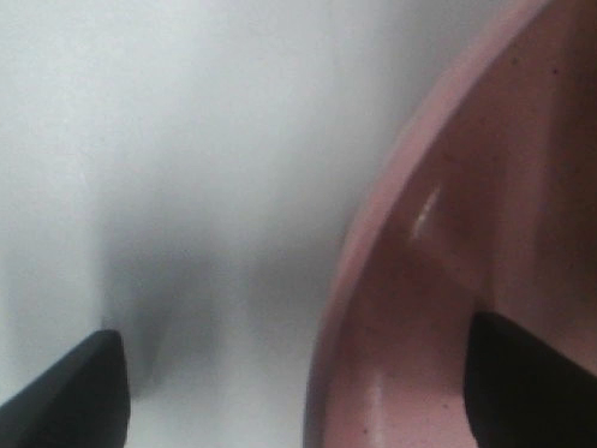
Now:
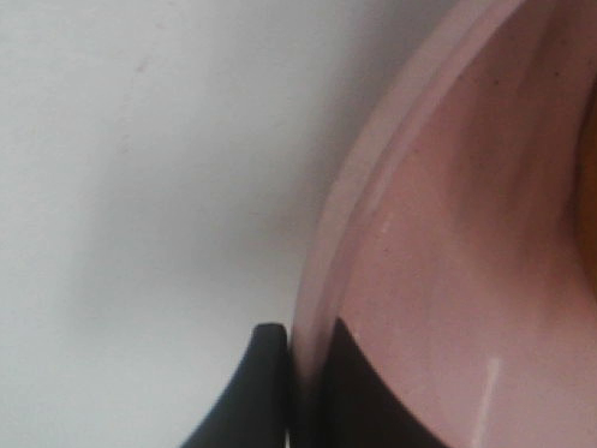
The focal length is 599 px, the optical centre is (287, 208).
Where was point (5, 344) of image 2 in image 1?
out of view
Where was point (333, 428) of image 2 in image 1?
on the gripper
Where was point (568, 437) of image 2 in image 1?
out of view
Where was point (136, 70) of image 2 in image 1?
out of view
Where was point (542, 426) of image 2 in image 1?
out of view
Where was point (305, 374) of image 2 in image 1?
on the gripper
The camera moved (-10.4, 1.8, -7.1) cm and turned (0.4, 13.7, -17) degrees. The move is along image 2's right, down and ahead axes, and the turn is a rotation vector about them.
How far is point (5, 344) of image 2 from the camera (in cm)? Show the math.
Match in image 1: out of view, so can't triangulate
Estimated depth ≈ 17.5 cm
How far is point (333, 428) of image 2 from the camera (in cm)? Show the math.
Match in image 1: it moves with the camera, so can't triangulate
Estimated depth ≈ 8.2 cm
